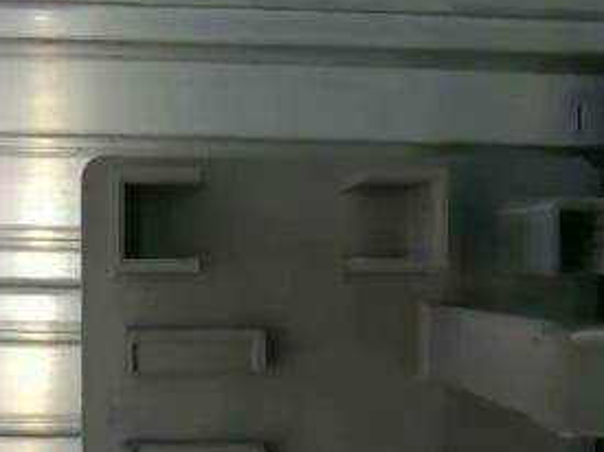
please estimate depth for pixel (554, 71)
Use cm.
I'd estimate 39.2cm.
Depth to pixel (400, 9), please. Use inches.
15.0in or so.
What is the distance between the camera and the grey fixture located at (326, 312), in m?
0.364m or so.
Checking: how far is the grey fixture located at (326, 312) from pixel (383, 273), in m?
0.029m
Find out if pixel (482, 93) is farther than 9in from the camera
Yes.
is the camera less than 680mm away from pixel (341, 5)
Yes.
